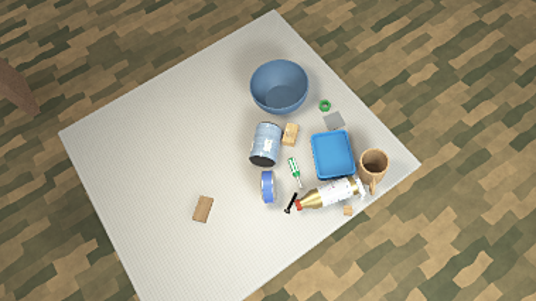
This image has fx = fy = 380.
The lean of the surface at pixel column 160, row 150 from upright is 90°.
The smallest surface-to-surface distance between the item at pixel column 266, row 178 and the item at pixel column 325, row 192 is 4.6 centimeters.
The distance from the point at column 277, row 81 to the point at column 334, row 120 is 21.9 centimeters.
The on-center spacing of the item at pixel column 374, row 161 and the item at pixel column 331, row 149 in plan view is 11.7 centimeters.
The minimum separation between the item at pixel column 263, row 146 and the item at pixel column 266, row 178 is 2.3 centimeters.
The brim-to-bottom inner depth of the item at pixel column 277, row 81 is 8.1 centimeters.
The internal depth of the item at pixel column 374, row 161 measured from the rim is 8.7 centimeters.
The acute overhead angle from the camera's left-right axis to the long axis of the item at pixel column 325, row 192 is 18°.
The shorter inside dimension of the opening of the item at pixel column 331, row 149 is 9.5 centimeters.
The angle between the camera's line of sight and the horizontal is 65°.
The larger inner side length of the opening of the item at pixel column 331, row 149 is 12.6 centimeters.
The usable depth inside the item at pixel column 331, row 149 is 1.7 centimeters.
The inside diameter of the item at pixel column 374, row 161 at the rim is 6.6 centimeters.
